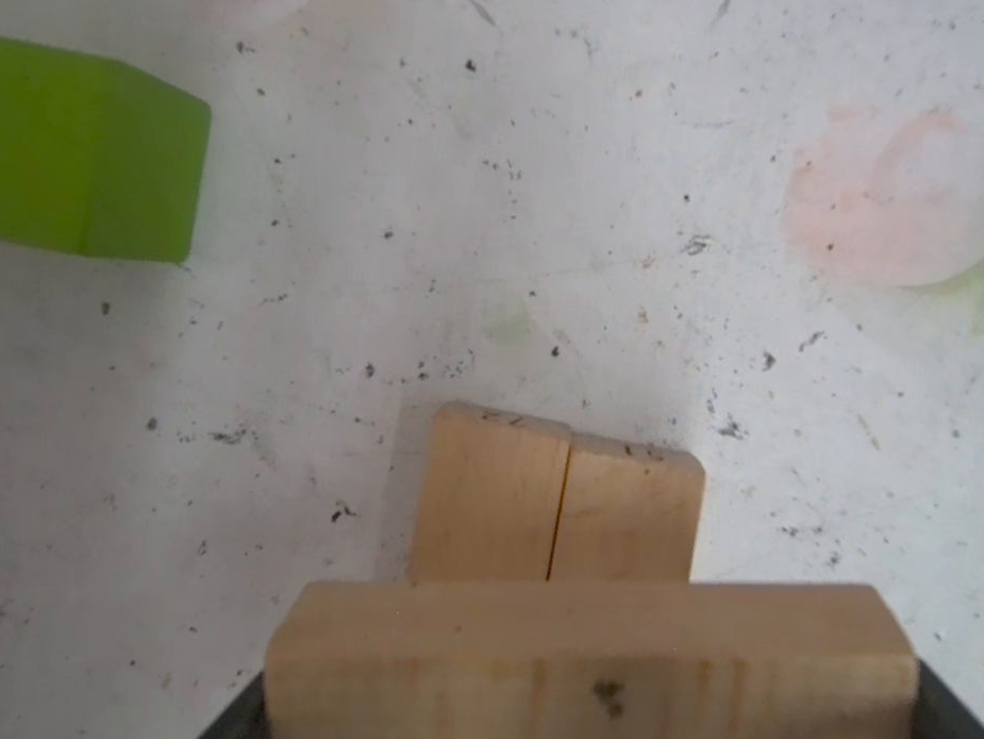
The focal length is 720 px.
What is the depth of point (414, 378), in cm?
14.0
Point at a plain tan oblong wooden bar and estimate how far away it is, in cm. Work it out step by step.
Pixel: (593, 710)
Endpoints: (267, 709), (912, 712)
Span in pixels = sqrt((912 - 267)**2 + (712 - 709)**2) = 645 px
Real span ~ 7.5 cm
Depth = focal length * real span / span in pixels = 720 * 7.5 / 645 = 8.4 cm
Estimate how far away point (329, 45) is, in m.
0.14
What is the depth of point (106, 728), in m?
0.14
